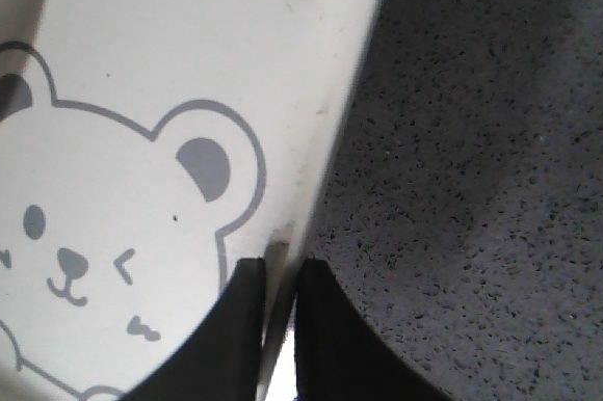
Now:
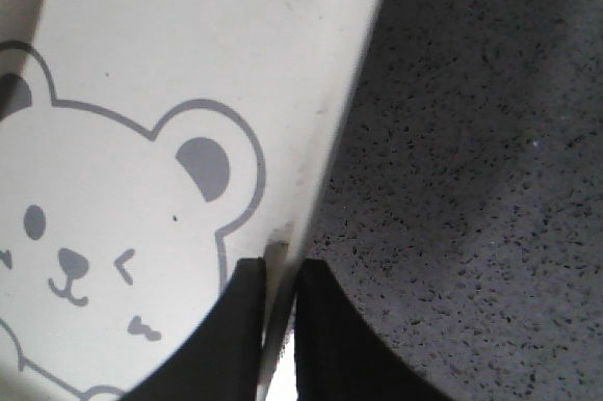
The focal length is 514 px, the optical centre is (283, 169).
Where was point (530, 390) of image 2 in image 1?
[534, 385]
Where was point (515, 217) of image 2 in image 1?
[521, 212]
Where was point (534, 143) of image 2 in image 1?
[542, 138]
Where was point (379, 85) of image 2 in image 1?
[386, 79]
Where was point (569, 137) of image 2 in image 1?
[576, 132]
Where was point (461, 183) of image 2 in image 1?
[466, 177]
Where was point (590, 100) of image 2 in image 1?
[597, 94]
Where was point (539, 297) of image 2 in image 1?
[544, 292]
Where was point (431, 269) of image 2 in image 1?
[436, 263]
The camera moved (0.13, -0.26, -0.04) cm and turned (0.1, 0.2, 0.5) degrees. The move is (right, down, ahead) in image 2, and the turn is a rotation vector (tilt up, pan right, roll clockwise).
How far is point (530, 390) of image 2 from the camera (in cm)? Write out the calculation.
Same point in image 1: (534, 385)
Lens distortion: small
With the camera's turn undone = (534, 385) rotated by (-0.1, -0.2, -0.5) degrees = (534, 383)
Disparity in y = 383 - 390 = -7 px, too small to triangulate
Depth by eye ≈ 19.9 cm
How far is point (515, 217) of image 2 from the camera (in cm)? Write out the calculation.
Same point in image 1: (521, 212)
Lens distortion: small
With the camera's turn undone = (521, 212) rotated by (-0.1, -0.2, -0.5) degrees = (519, 211)
Disparity in y = 211 - 217 = -6 px, too small to triangulate
Depth by eye ≈ 20.5 cm
